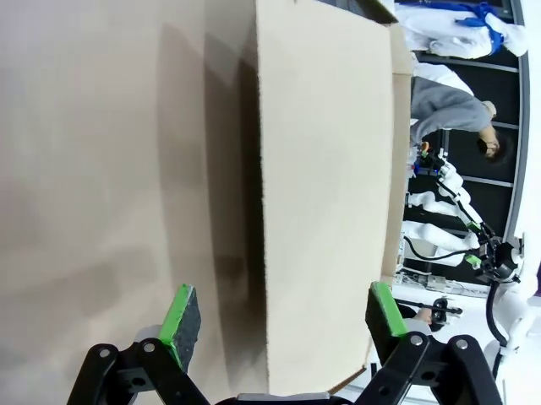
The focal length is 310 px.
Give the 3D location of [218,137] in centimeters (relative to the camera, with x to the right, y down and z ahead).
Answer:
(-3.4, -4.6, 19.7)

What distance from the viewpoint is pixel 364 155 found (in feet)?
0.719

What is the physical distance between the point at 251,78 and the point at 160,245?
0.462ft

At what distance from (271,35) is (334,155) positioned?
0.290ft

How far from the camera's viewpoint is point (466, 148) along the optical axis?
3849 millimetres

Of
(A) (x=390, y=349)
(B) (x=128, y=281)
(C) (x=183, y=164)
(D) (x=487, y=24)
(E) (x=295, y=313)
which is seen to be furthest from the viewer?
(D) (x=487, y=24)

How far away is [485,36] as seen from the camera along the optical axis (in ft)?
3.932

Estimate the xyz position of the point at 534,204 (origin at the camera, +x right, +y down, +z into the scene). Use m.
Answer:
(3.828, -0.039, 3.241)

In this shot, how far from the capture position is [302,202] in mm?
191

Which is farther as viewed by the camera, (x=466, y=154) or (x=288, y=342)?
(x=466, y=154)

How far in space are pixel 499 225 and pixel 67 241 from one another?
5.178 meters

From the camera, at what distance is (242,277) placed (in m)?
0.243

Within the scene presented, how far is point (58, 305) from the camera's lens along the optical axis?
0.108 meters

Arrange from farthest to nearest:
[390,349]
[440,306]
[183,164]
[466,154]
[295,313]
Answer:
[466,154] → [440,306] → [295,313] → [183,164] → [390,349]

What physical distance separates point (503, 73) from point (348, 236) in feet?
15.757

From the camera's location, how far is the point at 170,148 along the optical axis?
16.1 cm

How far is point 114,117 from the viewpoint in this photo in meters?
0.126

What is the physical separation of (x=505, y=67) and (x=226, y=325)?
4.925m

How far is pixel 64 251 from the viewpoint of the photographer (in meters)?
0.110

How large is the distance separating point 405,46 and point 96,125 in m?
0.329

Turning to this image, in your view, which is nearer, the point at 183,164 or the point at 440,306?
the point at 183,164

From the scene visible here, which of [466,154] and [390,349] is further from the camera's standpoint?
[466,154]

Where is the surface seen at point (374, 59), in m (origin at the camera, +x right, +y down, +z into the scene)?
(0.080, -0.114, 0.208)
